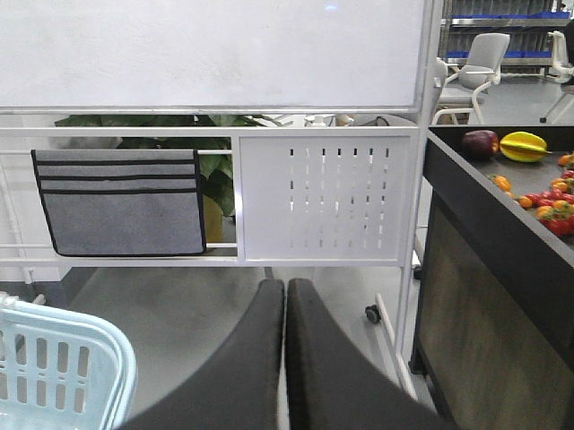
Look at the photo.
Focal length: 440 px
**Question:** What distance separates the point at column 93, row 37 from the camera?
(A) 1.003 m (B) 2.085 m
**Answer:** A

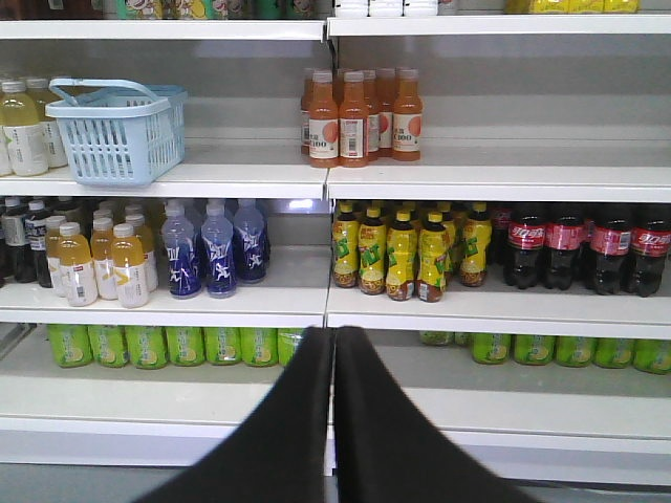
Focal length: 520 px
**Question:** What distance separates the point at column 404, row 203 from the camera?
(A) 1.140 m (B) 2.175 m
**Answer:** A

